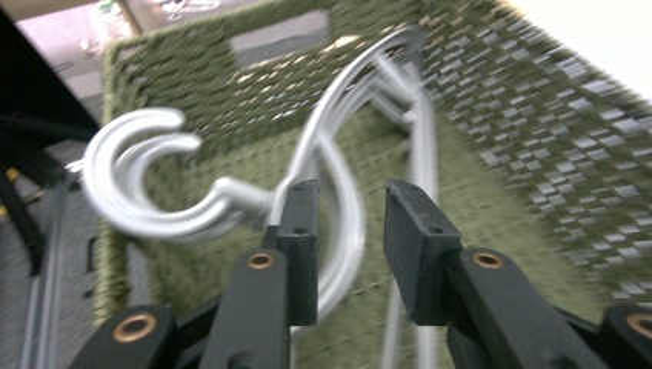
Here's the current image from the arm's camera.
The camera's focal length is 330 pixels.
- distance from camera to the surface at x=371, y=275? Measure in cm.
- 24.0 cm
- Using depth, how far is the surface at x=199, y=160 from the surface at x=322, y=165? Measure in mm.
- 162 mm
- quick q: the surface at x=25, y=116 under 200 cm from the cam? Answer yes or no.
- yes
